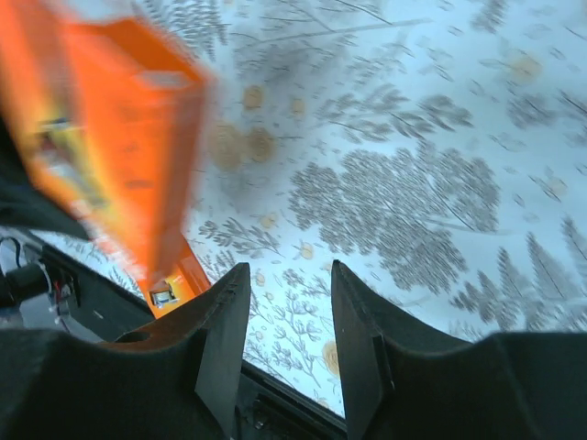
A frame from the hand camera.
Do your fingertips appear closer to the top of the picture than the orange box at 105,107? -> no
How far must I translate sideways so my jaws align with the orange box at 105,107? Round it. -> left: 7 cm
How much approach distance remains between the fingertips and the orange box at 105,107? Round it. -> 4 cm
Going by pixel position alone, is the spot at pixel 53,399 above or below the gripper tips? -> below
